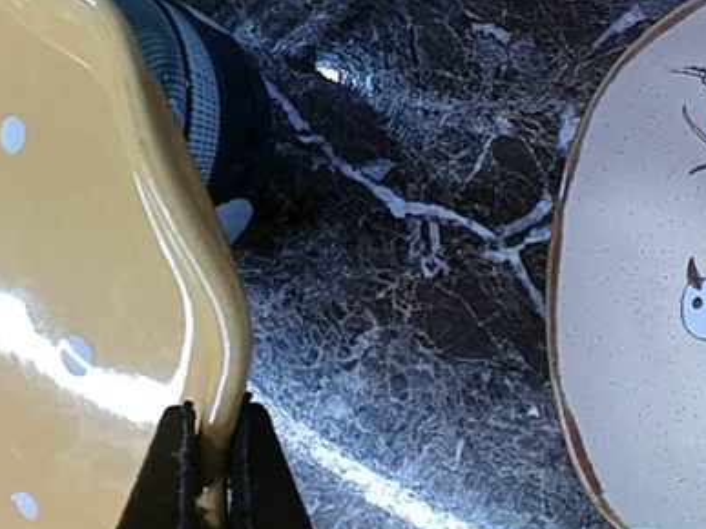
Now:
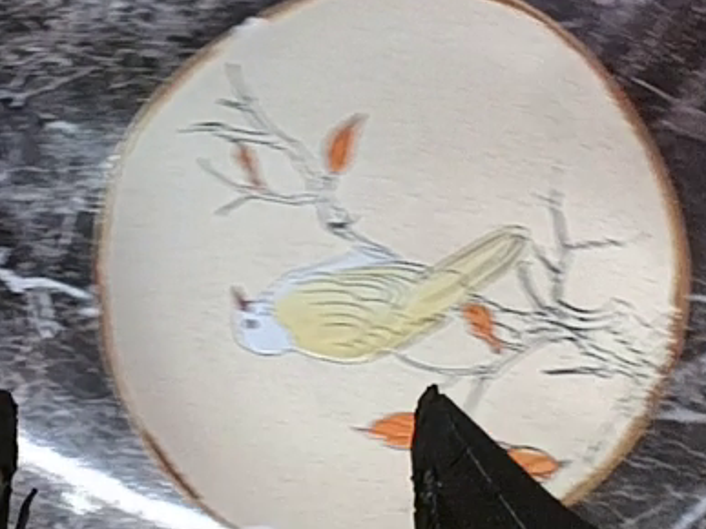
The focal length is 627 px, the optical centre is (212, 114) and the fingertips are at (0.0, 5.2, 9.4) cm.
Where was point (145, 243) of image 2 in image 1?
[607, 190]
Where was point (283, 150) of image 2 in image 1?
out of view
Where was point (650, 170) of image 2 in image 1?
out of view
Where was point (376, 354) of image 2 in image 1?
out of view
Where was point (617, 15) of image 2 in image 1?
out of view
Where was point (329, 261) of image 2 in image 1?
out of view
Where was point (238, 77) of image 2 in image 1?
out of view
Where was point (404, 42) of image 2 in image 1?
out of view
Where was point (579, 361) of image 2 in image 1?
out of view
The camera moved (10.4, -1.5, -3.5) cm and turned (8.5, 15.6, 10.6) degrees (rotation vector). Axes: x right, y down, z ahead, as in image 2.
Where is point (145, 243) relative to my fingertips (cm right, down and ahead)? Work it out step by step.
Same point in image 1: (607, 190)
Lens distortion: too large to triangulate
Depth ≈ 22.4 cm
Right of the camera = (x - centre x) · depth / focal length = (145 - 212) · 22.4 / 627 = -2.4 cm
Down from the camera = (y - centre y) · depth / focal length = (243 - 114) · 22.4 / 627 = 4.6 cm
Offset = (right, down, depth) - fingertips = (-2.4, 4.6, 22.4) - (0.0, 5.2, 9.4) = (-2.4, -0.6, 13.0) cm
Between the fingers? no
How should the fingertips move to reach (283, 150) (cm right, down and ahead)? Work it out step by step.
Same point in image 1: out of view, so can't triangulate
Depth ≈ 22.1 cm
Right of the camera = (x - centre x) · depth / focal length = (283 - 212) · 22.1 / 627 = 2.5 cm
Down from the camera = (y - centre y) · depth / focal length = (150 - 114) · 22.1 / 627 = 1.3 cm
Offset = (right, down, depth) - fingertips = (2.5, 1.3, 22.1) - (0.0, 5.2, 9.4) = (2.5, -3.9, 12.7) cm
Between the fingers? no
